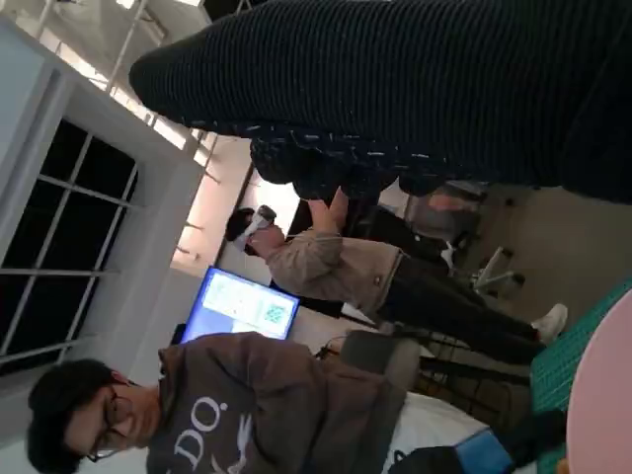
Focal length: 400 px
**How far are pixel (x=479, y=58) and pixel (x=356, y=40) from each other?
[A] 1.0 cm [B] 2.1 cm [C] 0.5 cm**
[B] 2.1 cm

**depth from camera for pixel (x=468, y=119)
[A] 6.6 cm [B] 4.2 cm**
[A] 6.6 cm

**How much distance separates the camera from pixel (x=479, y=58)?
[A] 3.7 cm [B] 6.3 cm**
[B] 6.3 cm

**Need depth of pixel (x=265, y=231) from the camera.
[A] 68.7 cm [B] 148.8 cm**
[B] 148.8 cm

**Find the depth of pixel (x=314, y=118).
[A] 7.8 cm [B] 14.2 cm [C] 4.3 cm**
[A] 7.8 cm

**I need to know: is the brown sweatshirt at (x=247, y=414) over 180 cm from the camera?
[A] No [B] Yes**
[A] No

